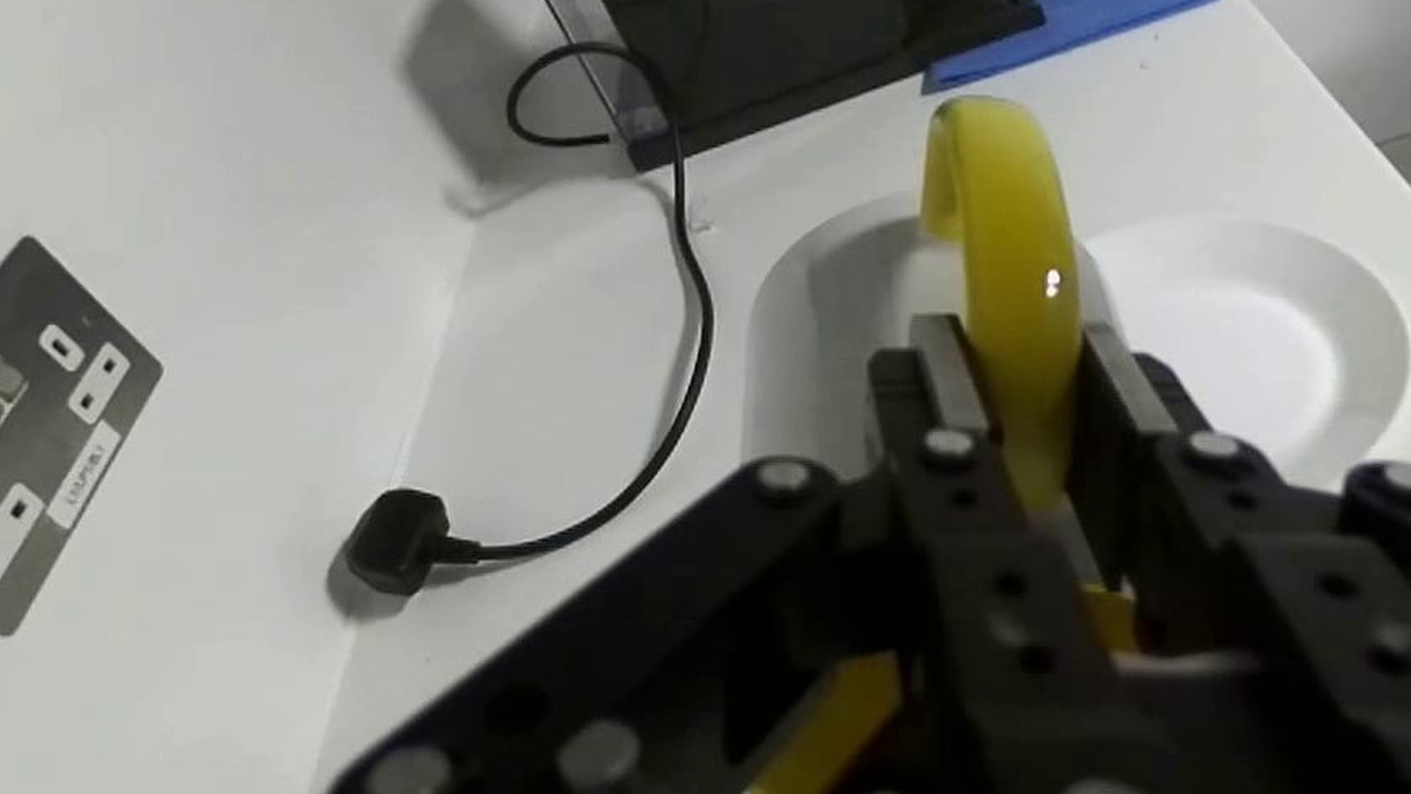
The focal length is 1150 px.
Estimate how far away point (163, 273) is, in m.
0.553
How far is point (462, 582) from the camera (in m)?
0.594
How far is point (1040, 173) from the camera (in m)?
0.167
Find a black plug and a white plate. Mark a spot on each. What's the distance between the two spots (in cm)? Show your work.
Black plug: at (399, 540), depth: about 57.6 cm
White plate: at (1247, 302), depth: about 54.1 cm
Difference in the image plane: about 43.0 cm
Depth difference = 57.6 - 54.1 = 3.5 cm
Total distance = sqrt(difference in the image plane^2 + depth difference^2) = sqrt(43.0^2 + 3.5^2) = 43.1 cm
